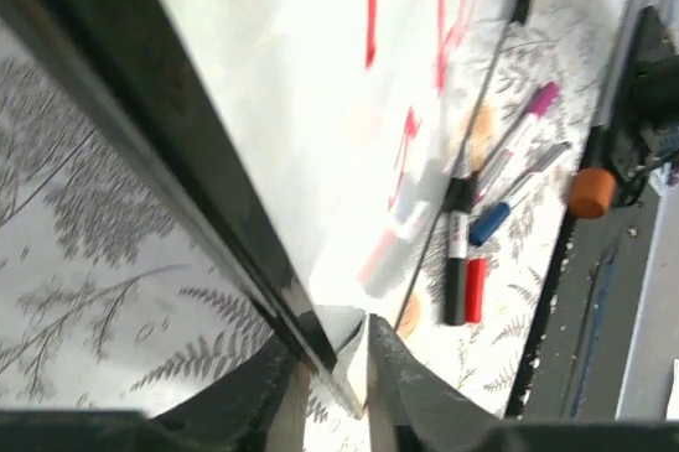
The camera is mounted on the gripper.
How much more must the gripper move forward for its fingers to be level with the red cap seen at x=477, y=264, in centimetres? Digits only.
13.1
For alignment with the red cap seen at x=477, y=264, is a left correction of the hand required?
No
